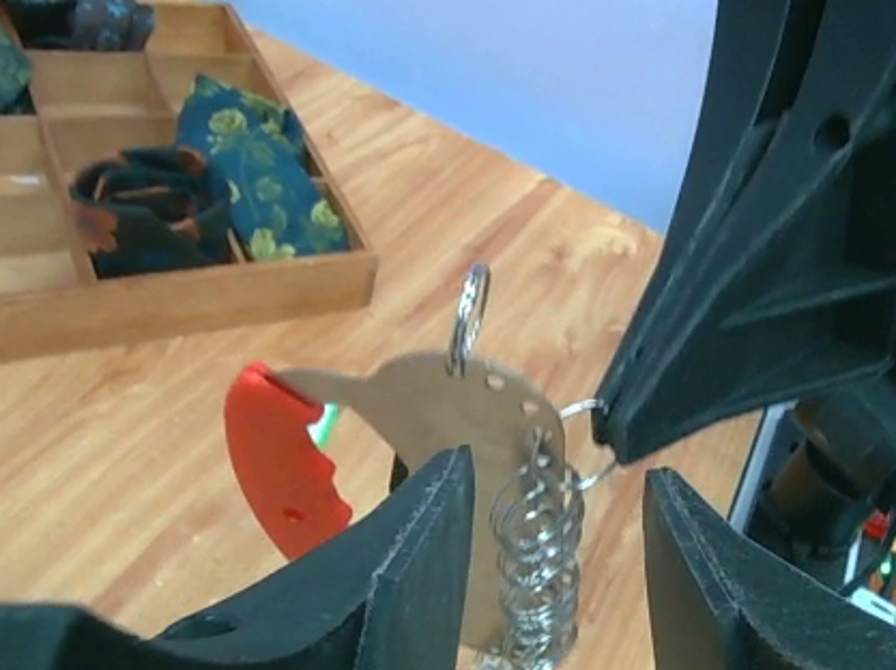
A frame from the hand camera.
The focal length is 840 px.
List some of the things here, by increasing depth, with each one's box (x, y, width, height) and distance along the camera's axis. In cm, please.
green patterned cloth: [71, 146, 161, 133], 46.6 cm
green patterned cloth: [176, 75, 174, 185], 56.9 cm

